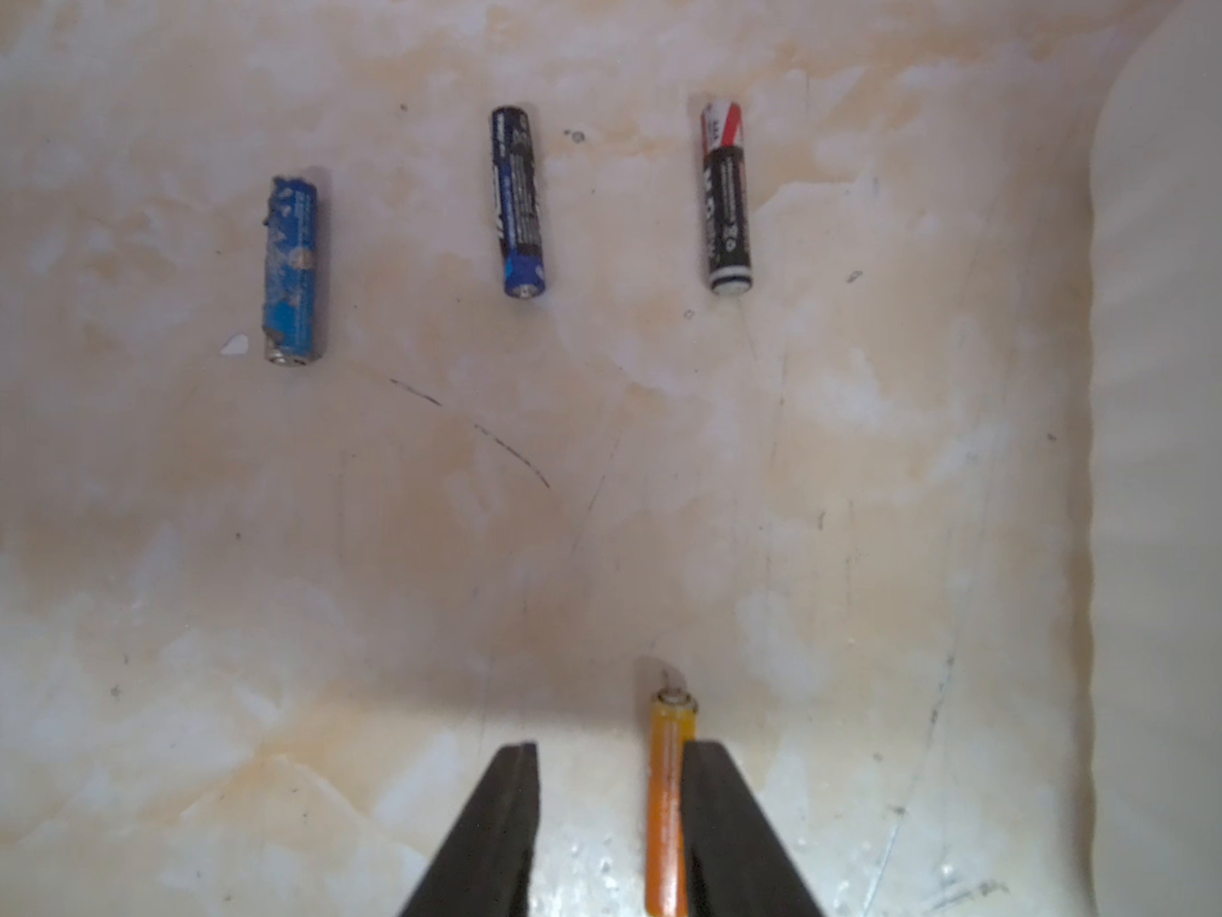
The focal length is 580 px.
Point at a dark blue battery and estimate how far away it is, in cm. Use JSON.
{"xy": [517, 201], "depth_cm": 13.9}
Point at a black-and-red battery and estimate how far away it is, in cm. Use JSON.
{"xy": [726, 196], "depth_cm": 13.7}
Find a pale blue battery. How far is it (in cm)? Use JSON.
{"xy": [291, 269], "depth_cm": 13.9}
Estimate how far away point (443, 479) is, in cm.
14.3
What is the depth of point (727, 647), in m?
0.137
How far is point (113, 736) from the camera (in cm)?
14.1
